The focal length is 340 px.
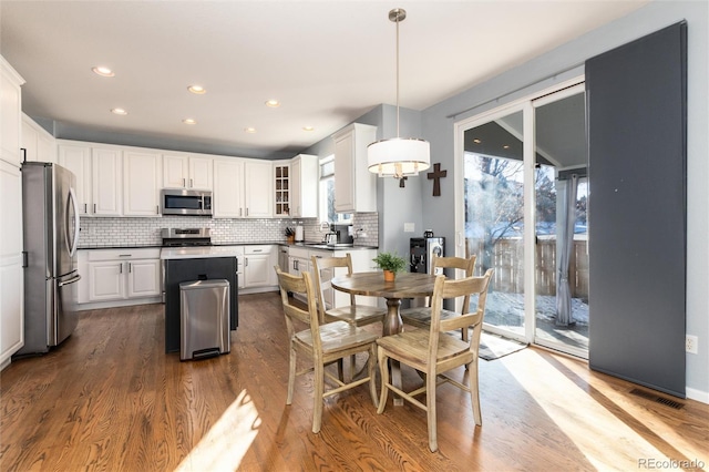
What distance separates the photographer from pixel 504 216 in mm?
3588

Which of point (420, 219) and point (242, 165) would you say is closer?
point (420, 219)

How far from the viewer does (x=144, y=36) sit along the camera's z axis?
8.79ft

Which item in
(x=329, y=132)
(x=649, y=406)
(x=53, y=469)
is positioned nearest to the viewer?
(x=53, y=469)

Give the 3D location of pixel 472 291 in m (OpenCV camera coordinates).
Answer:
(0.62, 0.29, 1.79)

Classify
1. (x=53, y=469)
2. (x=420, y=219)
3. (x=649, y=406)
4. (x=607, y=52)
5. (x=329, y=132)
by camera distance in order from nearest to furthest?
(x=53, y=469), (x=649, y=406), (x=607, y=52), (x=420, y=219), (x=329, y=132)

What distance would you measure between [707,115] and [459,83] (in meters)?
2.07

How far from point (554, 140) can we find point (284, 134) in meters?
3.86

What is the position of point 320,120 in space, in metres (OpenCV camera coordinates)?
(-0.47, -1.62, 4.77)

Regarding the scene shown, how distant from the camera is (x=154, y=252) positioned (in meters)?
5.20

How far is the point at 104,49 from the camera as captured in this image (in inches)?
112

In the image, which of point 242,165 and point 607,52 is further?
point 242,165

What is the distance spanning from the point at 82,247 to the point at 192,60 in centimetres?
353

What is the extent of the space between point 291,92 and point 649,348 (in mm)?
3920

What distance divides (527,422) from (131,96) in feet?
15.9

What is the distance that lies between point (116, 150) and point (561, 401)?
20.2ft

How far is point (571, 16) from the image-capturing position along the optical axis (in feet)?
8.27

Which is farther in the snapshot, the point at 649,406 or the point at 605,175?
the point at 605,175

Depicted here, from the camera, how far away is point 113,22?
2.51 meters

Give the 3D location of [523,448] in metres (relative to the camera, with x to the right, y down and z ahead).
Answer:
(0.87, 1.09, 1.76)

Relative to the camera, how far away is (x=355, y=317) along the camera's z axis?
2.62 metres

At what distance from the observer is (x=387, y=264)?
2502mm

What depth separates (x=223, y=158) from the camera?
5.89 meters
